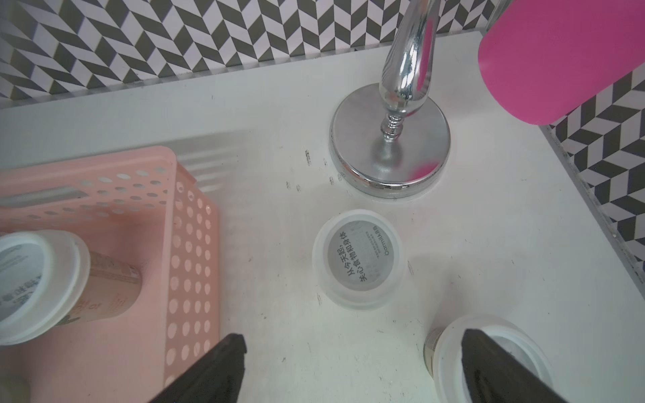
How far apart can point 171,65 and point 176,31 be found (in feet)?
0.15

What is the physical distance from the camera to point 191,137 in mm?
296

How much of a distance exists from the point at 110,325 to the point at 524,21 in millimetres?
401

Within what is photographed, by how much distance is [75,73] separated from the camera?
302 mm

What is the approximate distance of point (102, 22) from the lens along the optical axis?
26.7cm

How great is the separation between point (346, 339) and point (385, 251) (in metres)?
0.10

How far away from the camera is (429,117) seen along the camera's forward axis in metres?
0.28

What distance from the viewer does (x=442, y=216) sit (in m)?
0.26

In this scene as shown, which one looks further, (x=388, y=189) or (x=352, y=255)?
(x=388, y=189)

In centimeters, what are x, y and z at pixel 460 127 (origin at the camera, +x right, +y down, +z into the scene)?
(16.4, -10.7, 30.7)

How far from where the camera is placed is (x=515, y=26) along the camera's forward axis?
0.482ft

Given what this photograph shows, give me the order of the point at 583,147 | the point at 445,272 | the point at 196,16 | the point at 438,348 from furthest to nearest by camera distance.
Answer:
the point at 583,147
the point at 196,16
the point at 445,272
the point at 438,348

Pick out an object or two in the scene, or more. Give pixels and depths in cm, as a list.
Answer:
- nearby cup (448, 359): 14.8 cm
- chrome stand (389, 153): 26.5 cm

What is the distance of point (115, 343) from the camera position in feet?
0.68

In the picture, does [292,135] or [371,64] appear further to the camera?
[371,64]

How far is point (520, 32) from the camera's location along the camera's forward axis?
144mm

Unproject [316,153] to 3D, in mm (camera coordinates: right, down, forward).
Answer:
(-29, -70, 289)

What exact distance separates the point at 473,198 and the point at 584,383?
18.8 cm
